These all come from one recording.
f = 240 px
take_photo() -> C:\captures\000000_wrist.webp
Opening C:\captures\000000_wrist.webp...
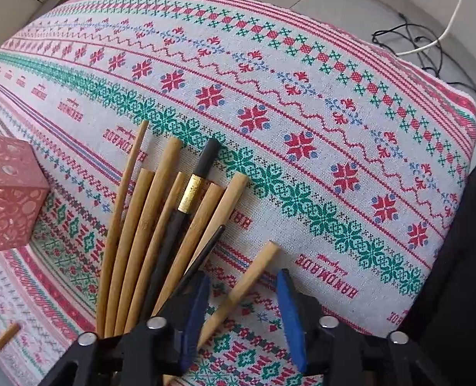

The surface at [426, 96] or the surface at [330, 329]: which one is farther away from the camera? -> The surface at [426, 96].
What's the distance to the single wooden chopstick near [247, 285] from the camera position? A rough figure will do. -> About 0.12 metres.
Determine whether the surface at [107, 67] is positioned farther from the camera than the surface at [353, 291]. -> Yes.
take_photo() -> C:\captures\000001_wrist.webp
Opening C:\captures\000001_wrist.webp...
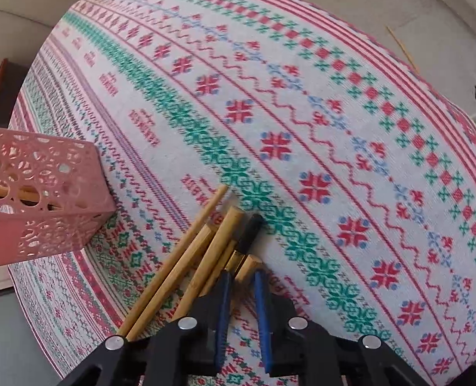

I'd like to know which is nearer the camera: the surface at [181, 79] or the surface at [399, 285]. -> The surface at [399, 285].
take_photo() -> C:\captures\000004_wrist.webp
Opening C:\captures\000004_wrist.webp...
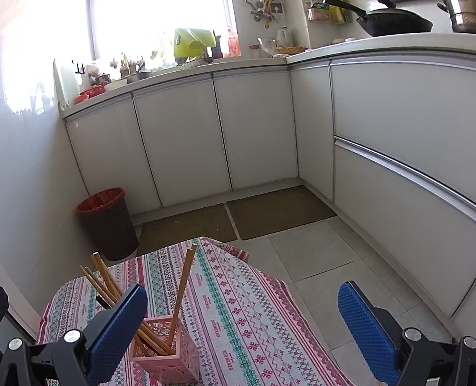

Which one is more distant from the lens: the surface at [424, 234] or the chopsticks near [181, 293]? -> The surface at [424, 234].
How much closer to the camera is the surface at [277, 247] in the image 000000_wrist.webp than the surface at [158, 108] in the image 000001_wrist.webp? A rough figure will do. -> 0.03 metres.
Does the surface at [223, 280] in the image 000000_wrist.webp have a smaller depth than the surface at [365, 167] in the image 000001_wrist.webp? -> No.
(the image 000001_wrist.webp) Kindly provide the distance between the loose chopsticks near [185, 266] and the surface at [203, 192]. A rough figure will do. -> About 0.04 metres.
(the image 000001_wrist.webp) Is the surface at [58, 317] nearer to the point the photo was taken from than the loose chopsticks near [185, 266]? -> No.
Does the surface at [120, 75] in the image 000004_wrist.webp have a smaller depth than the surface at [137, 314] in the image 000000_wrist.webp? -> No.
